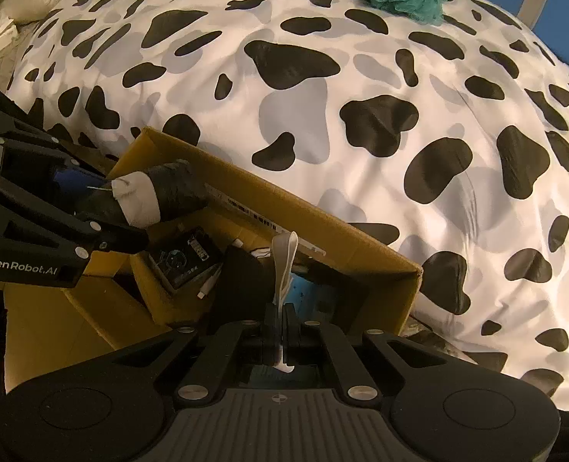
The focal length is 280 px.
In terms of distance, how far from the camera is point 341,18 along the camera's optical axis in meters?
0.297

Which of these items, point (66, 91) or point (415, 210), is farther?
point (66, 91)

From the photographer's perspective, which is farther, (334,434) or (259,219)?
(259,219)

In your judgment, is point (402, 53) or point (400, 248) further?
point (402, 53)

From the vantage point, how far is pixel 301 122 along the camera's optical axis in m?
0.246

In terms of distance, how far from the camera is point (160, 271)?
0.280 m

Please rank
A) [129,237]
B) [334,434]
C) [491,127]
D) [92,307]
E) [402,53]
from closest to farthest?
[334,434]
[129,237]
[92,307]
[491,127]
[402,53]

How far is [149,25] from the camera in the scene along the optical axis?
294mm

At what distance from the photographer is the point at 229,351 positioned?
0.073 meters

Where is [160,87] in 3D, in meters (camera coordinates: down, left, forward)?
(-0.158, 0.134, 0.268)

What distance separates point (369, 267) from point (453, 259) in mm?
81

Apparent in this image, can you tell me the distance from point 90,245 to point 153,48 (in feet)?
0.997

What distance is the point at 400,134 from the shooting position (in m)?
0.230

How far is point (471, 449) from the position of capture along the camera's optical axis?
32 millimetres

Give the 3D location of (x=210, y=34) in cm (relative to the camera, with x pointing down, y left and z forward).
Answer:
(-23.4, 8.6, 27.7)

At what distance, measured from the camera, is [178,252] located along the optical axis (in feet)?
0.978

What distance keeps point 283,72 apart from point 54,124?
0.411m

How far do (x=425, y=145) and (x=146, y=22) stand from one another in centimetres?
39.0

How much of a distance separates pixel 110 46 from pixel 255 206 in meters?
0.331

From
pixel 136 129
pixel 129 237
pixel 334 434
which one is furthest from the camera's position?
pixel 136 129

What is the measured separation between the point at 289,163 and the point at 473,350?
0.292m

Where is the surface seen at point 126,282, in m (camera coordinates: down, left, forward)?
(0.056, 0.178, 0.287)

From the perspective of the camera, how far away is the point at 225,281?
0.304 meters
